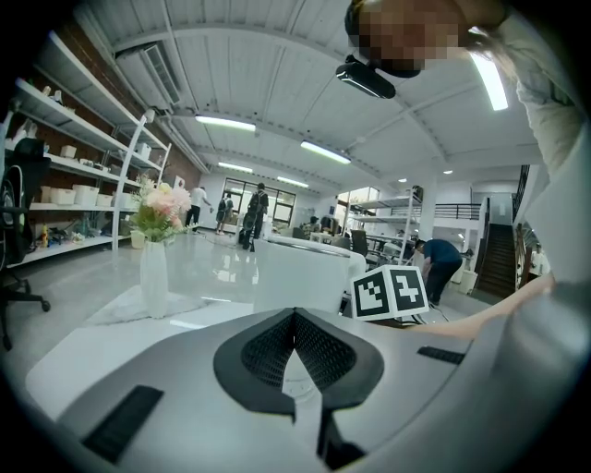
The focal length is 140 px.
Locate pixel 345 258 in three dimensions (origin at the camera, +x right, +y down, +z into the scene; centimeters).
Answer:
(6.9, 2.6, 19.5)

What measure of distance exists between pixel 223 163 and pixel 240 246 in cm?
309.4

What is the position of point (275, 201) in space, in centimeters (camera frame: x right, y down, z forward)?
(-84.4, -142.7, 512.3)

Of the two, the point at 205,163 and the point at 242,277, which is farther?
the point at 205,163

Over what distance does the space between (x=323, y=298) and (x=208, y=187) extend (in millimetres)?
6194

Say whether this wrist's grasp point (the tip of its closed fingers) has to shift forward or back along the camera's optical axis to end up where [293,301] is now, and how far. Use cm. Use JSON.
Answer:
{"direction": "forward", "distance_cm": 6.9}

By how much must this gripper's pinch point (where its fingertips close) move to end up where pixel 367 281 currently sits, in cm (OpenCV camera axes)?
(9.2, 0.7, 7.8)

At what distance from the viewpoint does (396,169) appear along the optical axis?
3.050 metres

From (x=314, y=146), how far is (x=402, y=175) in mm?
2347

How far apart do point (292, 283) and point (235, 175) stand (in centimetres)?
581.8

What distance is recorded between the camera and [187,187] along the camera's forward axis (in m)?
4.175

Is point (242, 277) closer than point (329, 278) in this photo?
No

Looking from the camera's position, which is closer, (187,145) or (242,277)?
(242,277)

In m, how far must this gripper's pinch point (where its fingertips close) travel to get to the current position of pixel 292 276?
0.074

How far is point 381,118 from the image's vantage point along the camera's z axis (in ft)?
5.607

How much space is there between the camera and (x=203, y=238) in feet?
11.714

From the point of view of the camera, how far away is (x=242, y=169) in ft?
15.259

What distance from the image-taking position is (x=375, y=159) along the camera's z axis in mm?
2979

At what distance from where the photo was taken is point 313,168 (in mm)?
4390

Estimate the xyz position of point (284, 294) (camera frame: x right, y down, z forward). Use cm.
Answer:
(-1.8, 7.4, 18.4)

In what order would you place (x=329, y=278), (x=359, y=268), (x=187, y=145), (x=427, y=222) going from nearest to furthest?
(x=329, y=278)
(x=359, y=268)
(x=427, y=222)
(x=187, y=145)

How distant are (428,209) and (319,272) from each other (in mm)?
3493

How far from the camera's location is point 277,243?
19.4 centimetres

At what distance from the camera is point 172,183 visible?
2610mm

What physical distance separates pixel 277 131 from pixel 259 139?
2.885 ft

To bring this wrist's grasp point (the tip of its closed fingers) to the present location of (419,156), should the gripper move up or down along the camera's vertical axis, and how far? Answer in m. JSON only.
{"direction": "up", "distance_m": 1.871}

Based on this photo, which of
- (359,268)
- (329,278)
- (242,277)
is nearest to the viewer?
(329,278)
